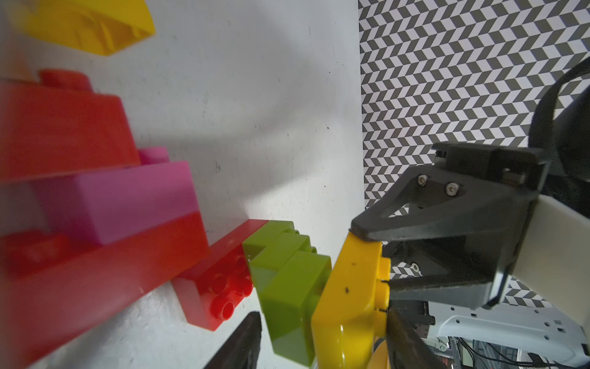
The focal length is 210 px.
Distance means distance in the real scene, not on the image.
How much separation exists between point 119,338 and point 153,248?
50mm

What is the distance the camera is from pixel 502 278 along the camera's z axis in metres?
0.128

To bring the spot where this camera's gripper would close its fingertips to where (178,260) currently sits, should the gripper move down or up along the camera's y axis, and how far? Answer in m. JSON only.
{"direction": "up", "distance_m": 0.029}

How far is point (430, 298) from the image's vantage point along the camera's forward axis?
119 millimetres

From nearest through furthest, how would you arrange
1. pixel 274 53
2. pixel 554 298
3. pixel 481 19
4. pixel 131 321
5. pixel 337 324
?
1. pixel 337 324
2. pixel 131 321
3. pixel 554 298
4. pixel 274 53
5. pixel 481 19

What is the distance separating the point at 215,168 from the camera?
0.127 metres

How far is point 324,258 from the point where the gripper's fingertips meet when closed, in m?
0.024

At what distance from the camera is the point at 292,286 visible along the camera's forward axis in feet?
0.280

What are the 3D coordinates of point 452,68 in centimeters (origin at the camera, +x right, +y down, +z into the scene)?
(34.9, -30.9, 52.2)

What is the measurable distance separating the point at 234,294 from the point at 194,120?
0.092 metres

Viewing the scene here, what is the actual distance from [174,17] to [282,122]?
0.107 meters

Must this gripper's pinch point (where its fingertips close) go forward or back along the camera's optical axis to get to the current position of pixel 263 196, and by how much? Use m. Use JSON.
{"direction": "forward", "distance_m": 0.079}

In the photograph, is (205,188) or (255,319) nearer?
(255,319)

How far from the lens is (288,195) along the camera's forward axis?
0.213 m

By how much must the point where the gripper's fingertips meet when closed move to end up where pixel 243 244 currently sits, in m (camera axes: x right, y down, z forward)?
(-0.040, -0.026, 0.024)

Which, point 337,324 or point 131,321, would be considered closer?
point 337,324

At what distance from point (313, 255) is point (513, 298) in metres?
0.799

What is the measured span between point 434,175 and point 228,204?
0.135 meters

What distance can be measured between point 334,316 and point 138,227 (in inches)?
2.69

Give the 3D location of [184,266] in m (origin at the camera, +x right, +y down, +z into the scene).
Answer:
(-0.049, 0.024, 0.078)

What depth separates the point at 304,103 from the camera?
248 mm

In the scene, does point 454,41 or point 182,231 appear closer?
point 182,231

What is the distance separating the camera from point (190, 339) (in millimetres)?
114

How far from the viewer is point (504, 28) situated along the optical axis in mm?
469

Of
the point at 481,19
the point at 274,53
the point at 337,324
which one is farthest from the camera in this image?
the point at 481,19

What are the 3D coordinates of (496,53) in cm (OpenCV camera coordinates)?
(42.7, -32.0, 48.4)

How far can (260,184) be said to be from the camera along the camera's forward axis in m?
0.169
